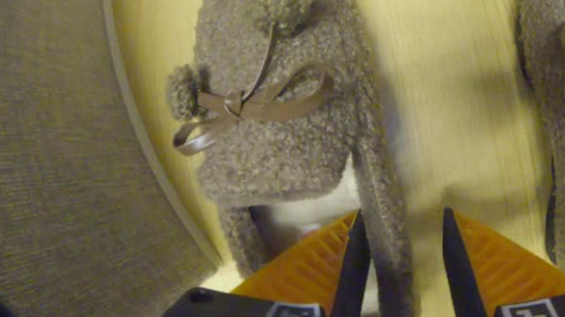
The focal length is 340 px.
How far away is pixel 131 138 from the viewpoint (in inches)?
7.59

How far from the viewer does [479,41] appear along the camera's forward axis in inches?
5.90

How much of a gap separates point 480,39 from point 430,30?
3.0 centimetres

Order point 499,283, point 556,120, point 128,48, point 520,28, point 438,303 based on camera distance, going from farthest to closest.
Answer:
point 128,48 > point 438,303 > point 520,28 > point 556,120 > point 499,283

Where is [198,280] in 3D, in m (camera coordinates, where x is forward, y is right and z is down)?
(0.186, -0.056, 0.082)

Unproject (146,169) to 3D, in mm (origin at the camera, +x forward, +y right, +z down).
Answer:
(192, -83, 11)

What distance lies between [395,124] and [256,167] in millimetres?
84

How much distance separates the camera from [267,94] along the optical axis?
0.119 m

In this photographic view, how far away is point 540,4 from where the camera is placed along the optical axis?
0.353 feet

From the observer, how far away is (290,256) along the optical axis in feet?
0.404

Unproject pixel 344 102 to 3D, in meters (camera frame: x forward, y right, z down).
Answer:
(0.118, 0.022, -0.023)

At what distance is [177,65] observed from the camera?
0.628 ft

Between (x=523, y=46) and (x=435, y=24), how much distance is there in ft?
0.168

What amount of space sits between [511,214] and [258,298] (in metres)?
0.146

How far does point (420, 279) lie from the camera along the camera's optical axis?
170 mm

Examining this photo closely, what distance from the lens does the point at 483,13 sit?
14.8 centimetres

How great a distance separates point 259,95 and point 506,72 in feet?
0.438

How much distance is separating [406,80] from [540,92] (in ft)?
0.230

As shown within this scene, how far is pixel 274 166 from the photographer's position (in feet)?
0.385

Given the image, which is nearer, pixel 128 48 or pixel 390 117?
pixel 390 117

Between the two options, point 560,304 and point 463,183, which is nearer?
point 560,304

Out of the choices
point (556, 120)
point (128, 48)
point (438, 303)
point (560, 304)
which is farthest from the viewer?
point (128, 48)
